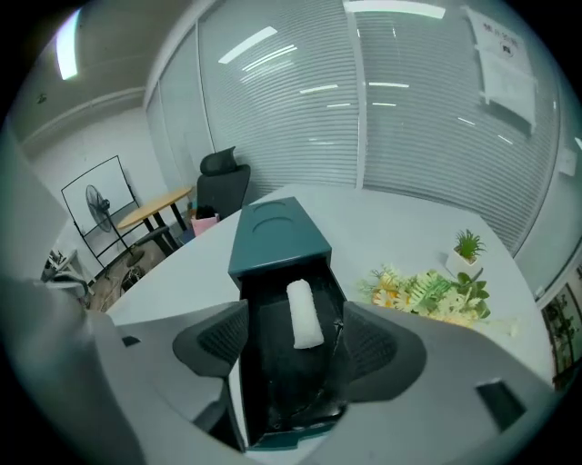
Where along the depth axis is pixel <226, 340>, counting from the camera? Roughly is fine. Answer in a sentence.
Along the camera's viewing axis, pixel <226, 340> is 0.06 m out.
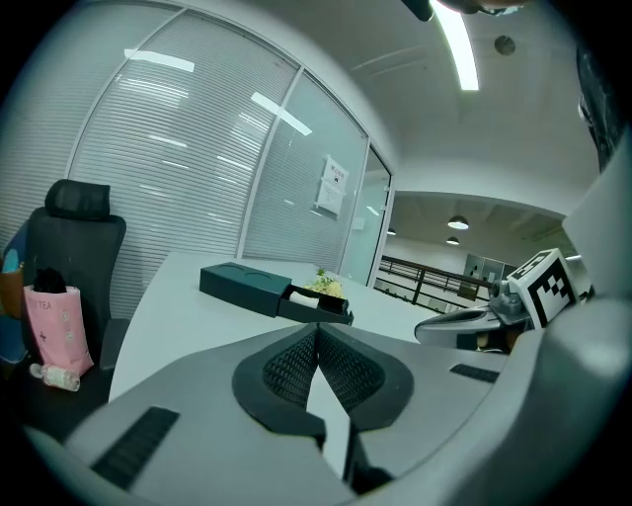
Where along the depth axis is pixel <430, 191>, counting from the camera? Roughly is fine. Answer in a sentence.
Along the camera's viewing axis, pixel <430, 191> is 2.16 m out.
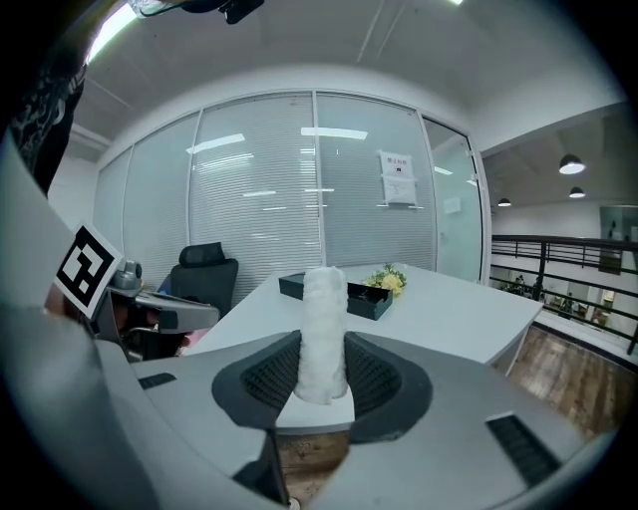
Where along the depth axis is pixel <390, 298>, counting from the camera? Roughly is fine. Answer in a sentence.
Along the camera's viewing axis, pixel <390, 298> is 0.45 m out.
